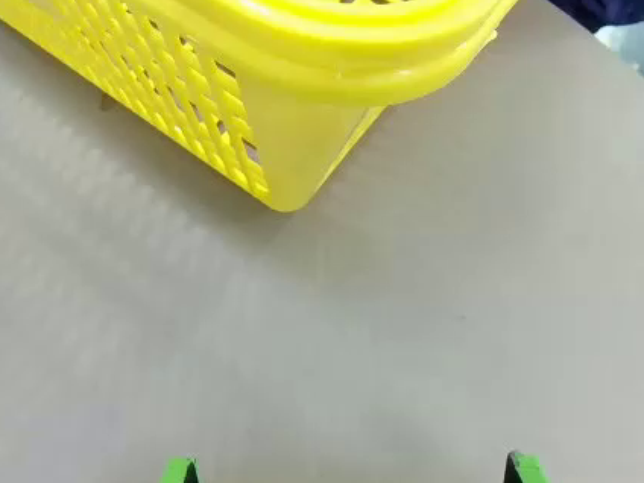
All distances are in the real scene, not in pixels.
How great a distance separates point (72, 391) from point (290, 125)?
0.172 metres

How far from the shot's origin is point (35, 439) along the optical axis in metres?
0.227

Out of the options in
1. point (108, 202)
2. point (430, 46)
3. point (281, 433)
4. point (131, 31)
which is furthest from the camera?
point (108, 202)

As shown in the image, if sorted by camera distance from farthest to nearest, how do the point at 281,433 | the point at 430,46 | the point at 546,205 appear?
the point at 546,205 > the point at 281,433 > the point at 430,46

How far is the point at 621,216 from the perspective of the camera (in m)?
0.289

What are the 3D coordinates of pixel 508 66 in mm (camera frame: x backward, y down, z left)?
(-309, -108, -110)

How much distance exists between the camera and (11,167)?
264mm

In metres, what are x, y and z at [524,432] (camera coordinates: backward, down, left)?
(-0.249, 0.093, -0.100)

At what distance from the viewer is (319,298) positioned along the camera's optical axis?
10.19 inches

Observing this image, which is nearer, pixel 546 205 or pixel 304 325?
pixel 304 325

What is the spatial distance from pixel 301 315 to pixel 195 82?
0.429 feet

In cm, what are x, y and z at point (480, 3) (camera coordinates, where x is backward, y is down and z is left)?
(-7.8, -3.7, -2.4)

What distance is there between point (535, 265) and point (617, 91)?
0.143m

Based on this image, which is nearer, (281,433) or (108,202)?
(281,433)

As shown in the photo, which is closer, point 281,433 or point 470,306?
point 281,433

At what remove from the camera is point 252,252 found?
10.32 inches

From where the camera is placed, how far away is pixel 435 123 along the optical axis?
0.291 m

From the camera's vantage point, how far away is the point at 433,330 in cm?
25.9

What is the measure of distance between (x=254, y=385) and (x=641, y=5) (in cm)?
48.3

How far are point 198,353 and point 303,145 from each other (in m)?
0.124

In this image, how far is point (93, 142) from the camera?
272 millimetres

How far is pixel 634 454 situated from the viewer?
0.250 m

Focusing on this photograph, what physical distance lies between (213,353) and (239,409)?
0.093 ft
